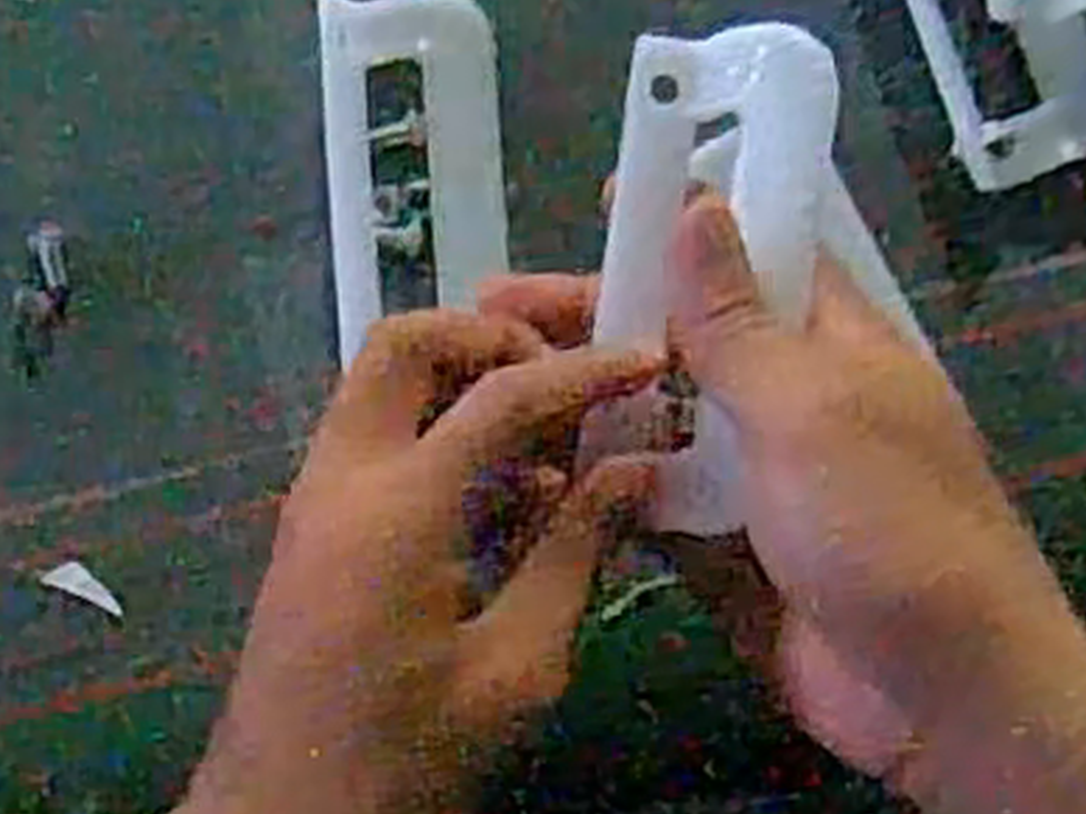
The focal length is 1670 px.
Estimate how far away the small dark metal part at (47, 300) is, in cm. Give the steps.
Endpoints: (54, 223), (26, 378)
Real size ≈ 5.2 cm
Size in pixels = sqrt((54 - 26)^2 + (378 - 223)^2) = 158 px
Depth = focal length * real size / size in pixels = 1670 * 5.2 / 158 = 55.0 cm
